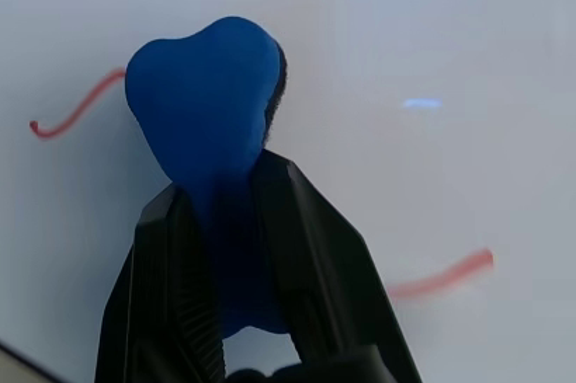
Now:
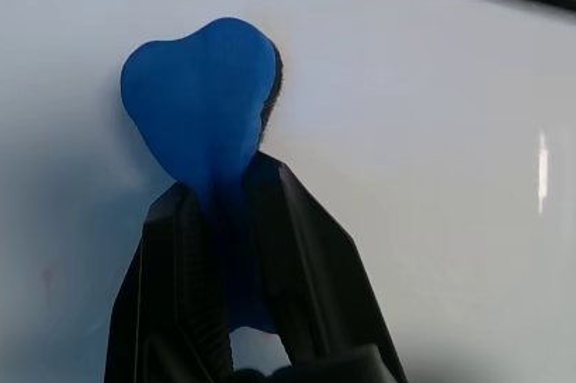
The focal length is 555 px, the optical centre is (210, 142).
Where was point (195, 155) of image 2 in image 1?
moved
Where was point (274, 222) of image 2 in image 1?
on the gripper
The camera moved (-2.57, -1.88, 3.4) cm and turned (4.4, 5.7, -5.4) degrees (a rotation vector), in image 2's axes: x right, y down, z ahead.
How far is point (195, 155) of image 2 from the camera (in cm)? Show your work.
In image 1: it moved, so can't triangulate
Depth ≈ 12.9 cm
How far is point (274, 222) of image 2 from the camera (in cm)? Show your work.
In image 1: it moves with the camera, so can't triangulate
Depth ≈ 9.5 cm
